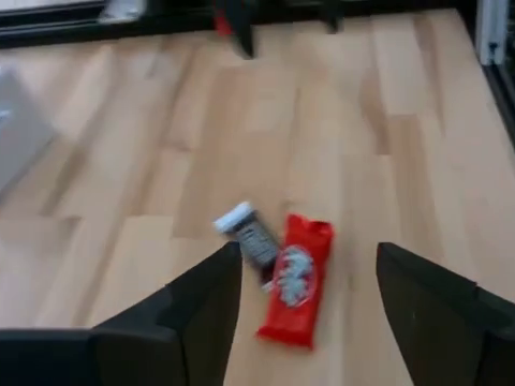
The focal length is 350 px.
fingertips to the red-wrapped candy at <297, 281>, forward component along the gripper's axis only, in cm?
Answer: roughly 9.7 cm
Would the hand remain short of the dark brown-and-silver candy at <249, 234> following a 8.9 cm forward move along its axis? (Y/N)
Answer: Y
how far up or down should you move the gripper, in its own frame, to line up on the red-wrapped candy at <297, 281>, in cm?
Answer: down 7.4 cm
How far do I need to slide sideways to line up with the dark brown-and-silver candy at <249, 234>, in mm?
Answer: left 32 mm
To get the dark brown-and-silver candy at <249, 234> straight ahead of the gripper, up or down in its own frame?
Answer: down
